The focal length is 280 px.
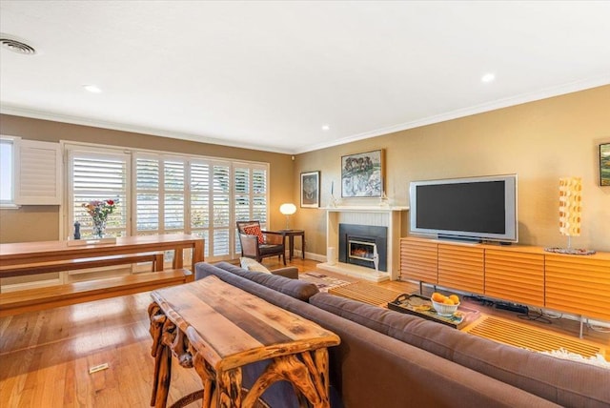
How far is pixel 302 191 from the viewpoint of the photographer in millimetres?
6527

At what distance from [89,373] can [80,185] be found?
322 centimetres

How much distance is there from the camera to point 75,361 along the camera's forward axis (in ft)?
7.15

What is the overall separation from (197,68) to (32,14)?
3.63 ft

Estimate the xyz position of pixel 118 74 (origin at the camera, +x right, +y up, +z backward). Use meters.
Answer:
(-1.82, 1.26, -2.75)

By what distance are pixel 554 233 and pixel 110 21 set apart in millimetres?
4534

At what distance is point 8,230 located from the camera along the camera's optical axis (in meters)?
3.77

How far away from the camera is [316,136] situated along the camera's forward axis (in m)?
5.36

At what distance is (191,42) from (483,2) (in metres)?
2.05

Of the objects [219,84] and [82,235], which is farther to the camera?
[82,235]

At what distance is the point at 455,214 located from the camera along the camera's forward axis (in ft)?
12.0

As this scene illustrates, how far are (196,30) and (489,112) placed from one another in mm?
3485

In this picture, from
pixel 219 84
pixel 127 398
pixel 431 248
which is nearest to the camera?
pixel 127 398

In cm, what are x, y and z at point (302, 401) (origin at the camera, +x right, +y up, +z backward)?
(-1, -73, -104)

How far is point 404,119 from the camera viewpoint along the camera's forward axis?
4254 mm

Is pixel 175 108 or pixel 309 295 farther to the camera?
pixel 175 108

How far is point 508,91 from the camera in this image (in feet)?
10.3

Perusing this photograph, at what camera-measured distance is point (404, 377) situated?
2.85ft

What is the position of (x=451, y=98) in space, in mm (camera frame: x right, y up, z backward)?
(1760, 1267, -3395)

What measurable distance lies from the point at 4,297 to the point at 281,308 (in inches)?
98.4

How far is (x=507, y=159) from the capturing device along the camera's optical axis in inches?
136

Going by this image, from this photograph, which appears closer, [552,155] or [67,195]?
[552,155]

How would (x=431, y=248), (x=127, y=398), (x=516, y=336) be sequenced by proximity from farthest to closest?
(x=431, y=248)
(x=516, y=336)
(x=127, y=398)
